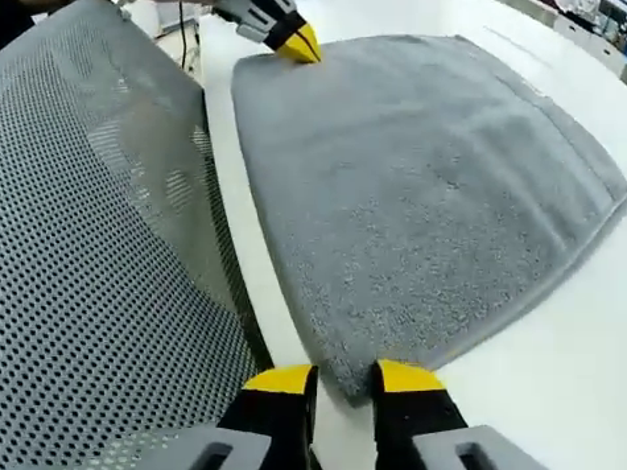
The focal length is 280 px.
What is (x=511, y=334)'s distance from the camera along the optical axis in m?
0.117

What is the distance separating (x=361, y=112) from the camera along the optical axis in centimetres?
21.3

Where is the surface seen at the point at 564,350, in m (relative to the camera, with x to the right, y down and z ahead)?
(0.148, 0.070, 0.105)

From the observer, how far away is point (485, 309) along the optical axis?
0.412ft

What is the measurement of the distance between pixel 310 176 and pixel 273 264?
6.4cm

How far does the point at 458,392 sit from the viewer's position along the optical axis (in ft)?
0.357

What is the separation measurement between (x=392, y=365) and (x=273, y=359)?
61mm

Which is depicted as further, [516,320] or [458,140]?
[458,140]

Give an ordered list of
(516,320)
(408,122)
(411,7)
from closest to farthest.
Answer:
(516,320), (408,122), (411,7)

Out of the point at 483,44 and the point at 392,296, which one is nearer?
the point at 392,296

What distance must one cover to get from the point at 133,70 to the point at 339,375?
28.5 centimetres

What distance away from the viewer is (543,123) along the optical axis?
20.2 centimetres

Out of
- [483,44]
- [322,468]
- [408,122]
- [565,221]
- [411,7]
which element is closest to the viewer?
[322,468]

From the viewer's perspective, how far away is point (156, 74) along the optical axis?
0.215 metres

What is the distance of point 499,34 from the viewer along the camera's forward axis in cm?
36.5

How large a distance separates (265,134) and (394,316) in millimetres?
165

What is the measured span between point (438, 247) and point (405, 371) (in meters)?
0.080

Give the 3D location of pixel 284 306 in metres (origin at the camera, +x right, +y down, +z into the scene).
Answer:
(-0.016, 0.038, 0.143)

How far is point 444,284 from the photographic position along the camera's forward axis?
0.447ft

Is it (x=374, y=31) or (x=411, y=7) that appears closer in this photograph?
(x=374, y=31)

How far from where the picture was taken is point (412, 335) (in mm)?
126

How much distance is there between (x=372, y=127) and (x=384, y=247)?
0.104 metres

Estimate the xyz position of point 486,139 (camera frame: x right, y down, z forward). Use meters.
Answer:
(0.141, -0.080, 0.188)
